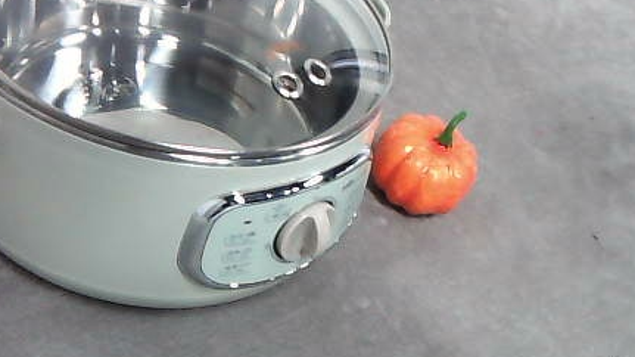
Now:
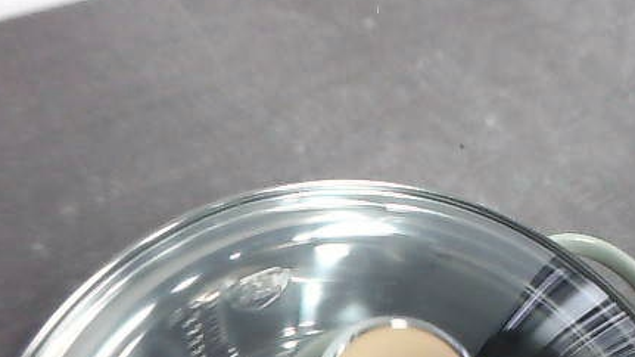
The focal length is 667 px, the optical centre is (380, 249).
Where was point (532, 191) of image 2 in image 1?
hidden
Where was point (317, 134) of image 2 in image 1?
out of view
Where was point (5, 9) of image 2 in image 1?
out of view
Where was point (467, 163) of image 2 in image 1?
hidden
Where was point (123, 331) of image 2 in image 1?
out of view
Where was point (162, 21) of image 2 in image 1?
out of view
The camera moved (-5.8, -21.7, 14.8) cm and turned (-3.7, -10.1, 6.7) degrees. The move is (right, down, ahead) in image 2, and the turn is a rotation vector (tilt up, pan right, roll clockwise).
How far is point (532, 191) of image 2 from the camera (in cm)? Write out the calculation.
Match in image 1: hidden, so can't triangulate
Estimated depth ≈ 50.0 cm
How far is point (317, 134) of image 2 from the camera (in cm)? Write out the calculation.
Match in image 1: out of view, so can't triangulate
Estimated depth ≈ 49.9 cm
